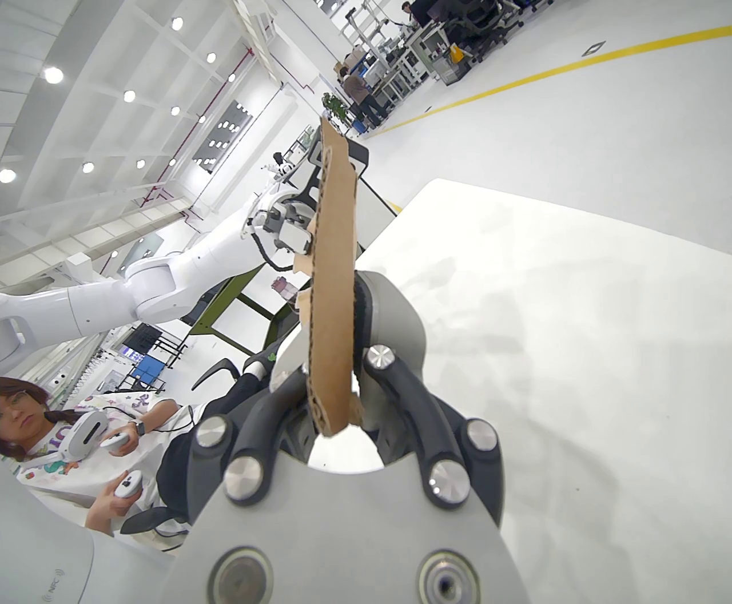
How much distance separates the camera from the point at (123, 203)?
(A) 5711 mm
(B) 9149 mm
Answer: A
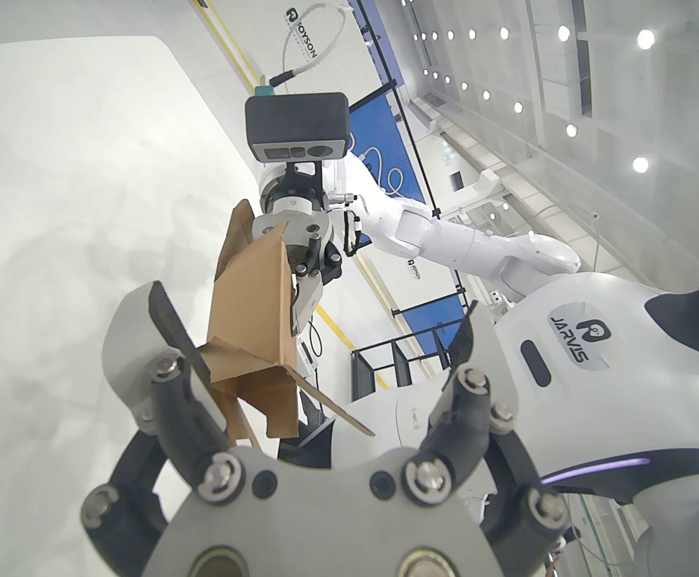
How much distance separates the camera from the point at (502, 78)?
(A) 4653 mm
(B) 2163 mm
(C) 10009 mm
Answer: A
